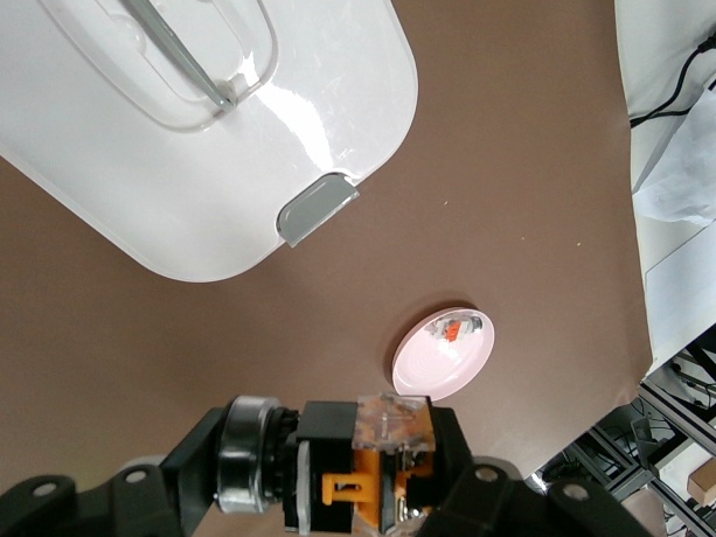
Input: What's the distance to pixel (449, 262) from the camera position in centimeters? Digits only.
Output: 63.3
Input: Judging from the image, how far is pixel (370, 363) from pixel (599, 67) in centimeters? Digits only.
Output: 50.0
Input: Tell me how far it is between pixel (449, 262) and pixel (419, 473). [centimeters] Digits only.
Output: 52.7
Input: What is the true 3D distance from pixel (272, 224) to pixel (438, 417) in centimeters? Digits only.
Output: 21.6
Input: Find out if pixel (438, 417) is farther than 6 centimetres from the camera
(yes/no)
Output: Yes
